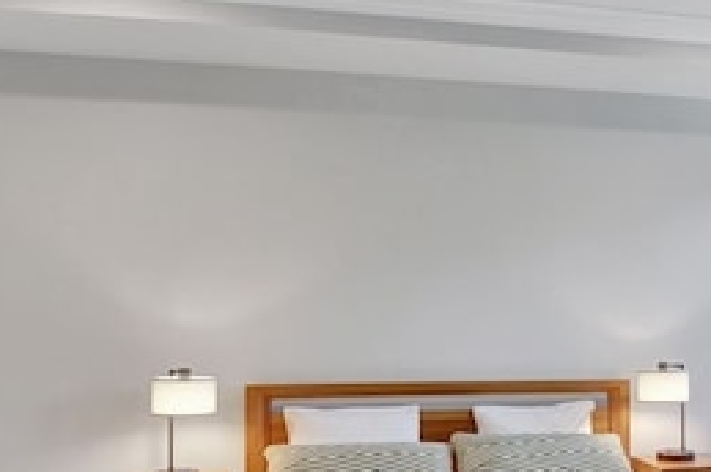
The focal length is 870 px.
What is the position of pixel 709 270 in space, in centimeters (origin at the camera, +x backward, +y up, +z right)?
(-495, -18, 213)

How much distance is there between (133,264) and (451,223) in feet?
5.48

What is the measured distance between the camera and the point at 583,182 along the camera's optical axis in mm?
4985

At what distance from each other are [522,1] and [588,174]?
1170 millimetres

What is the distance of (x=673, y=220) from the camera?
498 centimetres

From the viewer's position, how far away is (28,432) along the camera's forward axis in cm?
477

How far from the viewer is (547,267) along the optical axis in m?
4.93

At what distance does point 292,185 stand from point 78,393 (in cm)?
153

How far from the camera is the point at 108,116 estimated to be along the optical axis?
4958 mm

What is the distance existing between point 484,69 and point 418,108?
464 millimetres

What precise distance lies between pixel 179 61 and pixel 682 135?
282 centimetres

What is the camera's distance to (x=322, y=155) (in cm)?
497

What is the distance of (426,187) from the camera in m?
4.96

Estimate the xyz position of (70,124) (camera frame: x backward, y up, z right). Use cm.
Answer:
(-495, 53, -138)

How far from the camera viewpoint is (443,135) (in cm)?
500

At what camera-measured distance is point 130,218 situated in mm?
4901

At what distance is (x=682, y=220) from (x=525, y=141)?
1.06m

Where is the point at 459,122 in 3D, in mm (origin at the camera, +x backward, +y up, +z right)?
(-5006, 638, 606)
